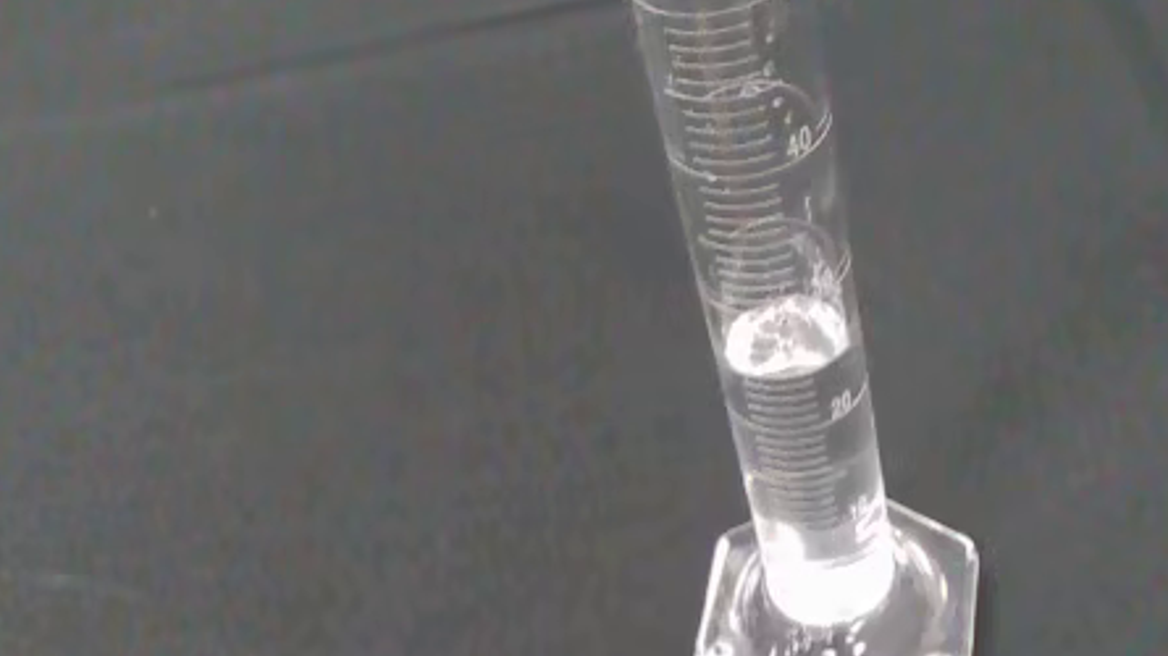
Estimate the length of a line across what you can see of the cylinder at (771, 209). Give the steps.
Actual size ≈ 2.5 cm
Edges: (685, 228), (842, 195)
Apparent size = √((842 - 685)² + (228 - 195)²) = 160 px
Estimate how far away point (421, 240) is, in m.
0.453
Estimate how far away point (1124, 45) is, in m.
0.445
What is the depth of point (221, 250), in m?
0.470
